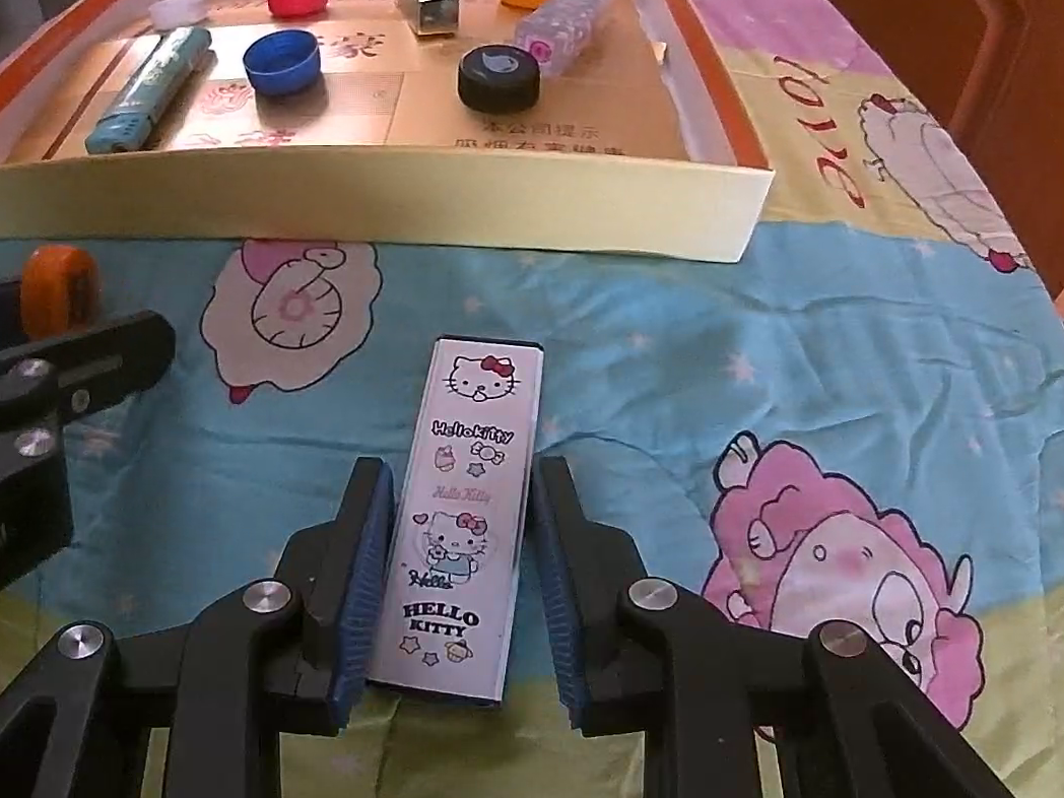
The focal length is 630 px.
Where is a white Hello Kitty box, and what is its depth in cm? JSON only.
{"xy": [457, 538], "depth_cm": 11.1}
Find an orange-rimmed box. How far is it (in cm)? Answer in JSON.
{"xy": [693, 208], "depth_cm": 15.5}
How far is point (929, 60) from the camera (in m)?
0.499
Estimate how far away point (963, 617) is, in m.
0.098
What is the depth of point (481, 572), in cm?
10.6
